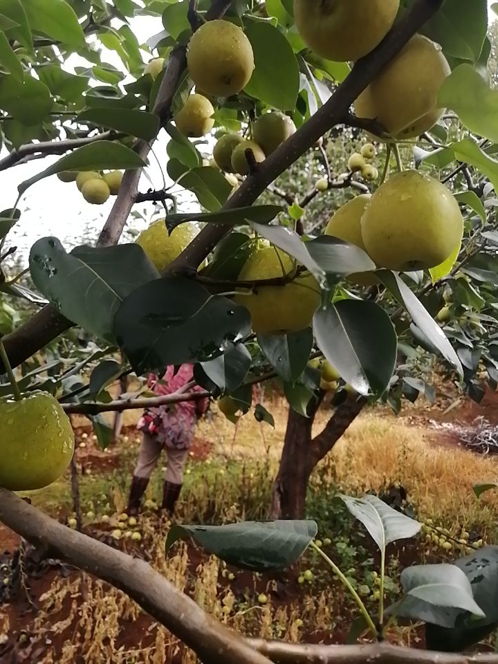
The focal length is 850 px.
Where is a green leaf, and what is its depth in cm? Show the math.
Pixel: (252, 541)
Edges: (166, 540), (310, 543)
Apparent size = sqrt((310 - 166)^2 + (543 - 540)^2) = 144 px
Actual size ≈ 11.2 cm
Distance from the camera = focal length * actual size / apparent size = 850 * 11.2 / 144 = 66.1 cm
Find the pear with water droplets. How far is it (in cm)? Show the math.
Pixel: (411, 223)
Edges: (366, 251), (454, 196)
Apparent size = sqrt((454 - 366)^2 + (251 - 196)^2) = 104 px
Actual size ≈ 7.8 cm
Distance from the camera = focal length * actual size / apparent size = 850 * 7.8 / 104 = 63.8 cm
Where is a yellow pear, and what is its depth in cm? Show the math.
Pixel: (407, 90)
Edges: (384, 127), (436, 44)
Apparent size = sqrt((436 - 384)^2 + (127 - 44)^2) = 98 px
Actual size ≈ 7.4 cm
Distance from the camera = focal length * actual size / apparent size = 850 * 7.4 / 98 = 64.2 cm
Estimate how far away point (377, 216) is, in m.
0.647
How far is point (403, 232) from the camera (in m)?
0.642
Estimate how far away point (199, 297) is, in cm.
65.4
